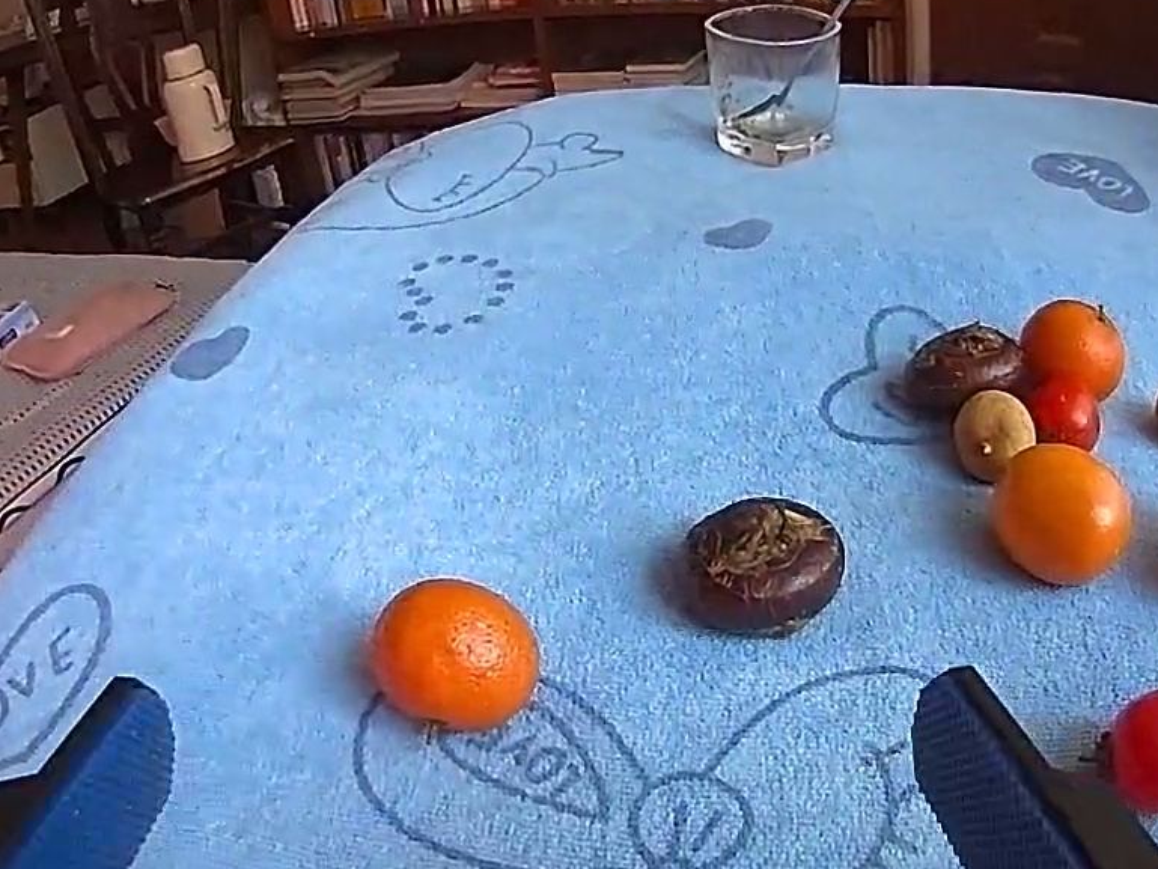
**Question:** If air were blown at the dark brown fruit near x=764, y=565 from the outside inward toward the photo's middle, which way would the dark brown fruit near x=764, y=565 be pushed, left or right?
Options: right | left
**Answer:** left

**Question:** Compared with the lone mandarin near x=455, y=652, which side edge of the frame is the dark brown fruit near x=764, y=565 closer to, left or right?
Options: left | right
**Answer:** right

